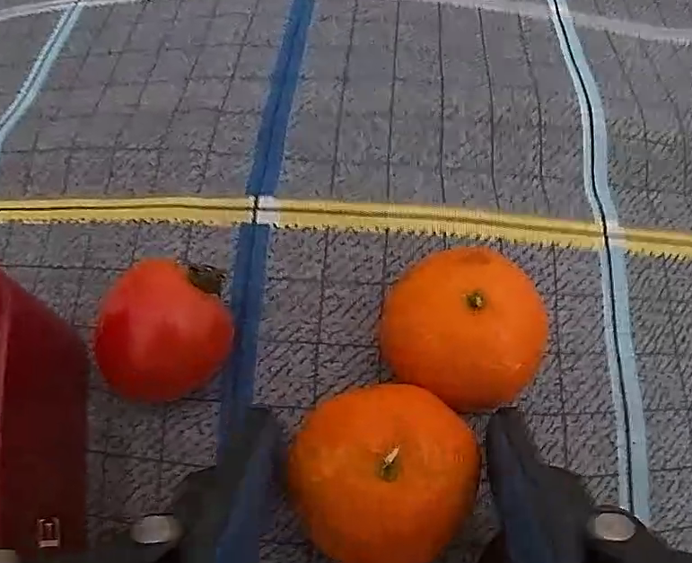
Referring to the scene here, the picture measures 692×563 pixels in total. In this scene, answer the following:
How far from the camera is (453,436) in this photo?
9.8 centimetres

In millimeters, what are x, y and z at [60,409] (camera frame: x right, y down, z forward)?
(-70, 31, 119)

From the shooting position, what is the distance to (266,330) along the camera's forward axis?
14.4 cm

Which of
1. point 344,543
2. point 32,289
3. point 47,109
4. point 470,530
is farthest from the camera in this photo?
point 47,109

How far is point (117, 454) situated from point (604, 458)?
12.8 centimetres

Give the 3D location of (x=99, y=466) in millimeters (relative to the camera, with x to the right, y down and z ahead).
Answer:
(-65, 48, 129)

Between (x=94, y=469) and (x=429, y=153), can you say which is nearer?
(x=94, y=469)

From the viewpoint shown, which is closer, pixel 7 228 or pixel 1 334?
pixel 1 334

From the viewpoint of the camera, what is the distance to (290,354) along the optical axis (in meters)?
0.141

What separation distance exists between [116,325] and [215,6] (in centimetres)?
14.2

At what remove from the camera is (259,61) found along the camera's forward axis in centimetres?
18.2

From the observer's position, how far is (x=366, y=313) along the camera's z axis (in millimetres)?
146

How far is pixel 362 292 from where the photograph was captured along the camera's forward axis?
14.8 cm

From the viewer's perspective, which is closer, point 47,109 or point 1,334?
point 1,334

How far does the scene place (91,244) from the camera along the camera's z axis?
153 millimetres

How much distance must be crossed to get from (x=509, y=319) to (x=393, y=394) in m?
0.033

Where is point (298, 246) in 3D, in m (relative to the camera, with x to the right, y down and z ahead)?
(-0.013, -0.010, 0.153)

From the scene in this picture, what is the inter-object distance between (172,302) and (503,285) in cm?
7.4

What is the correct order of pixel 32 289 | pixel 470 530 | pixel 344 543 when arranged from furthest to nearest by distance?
pixel 32 289
pixel 470 530
pixel 344 543

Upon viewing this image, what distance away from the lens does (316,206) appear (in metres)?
0.158

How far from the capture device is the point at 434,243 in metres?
0.153

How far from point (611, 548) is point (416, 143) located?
13.2 cm

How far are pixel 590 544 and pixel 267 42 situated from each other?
0.184m
